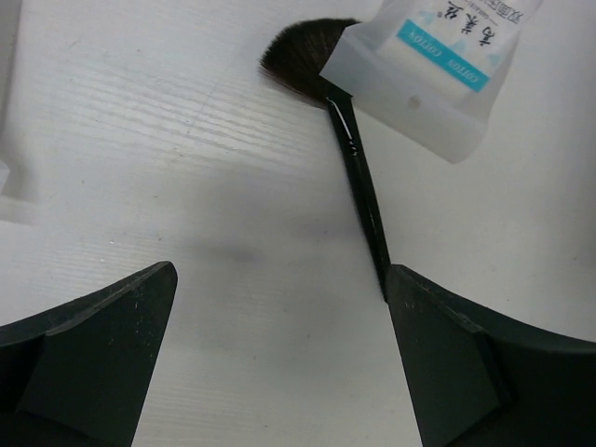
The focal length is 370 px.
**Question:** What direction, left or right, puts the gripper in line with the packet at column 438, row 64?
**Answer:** right

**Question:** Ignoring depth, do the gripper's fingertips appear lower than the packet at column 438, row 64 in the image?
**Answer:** yes

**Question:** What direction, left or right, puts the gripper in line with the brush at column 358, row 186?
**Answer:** right

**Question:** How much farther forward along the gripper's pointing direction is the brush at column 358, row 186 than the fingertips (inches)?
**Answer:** 3.4 in

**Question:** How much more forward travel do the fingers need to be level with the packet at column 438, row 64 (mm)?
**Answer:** 121 mm

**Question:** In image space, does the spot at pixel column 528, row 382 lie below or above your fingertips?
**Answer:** below

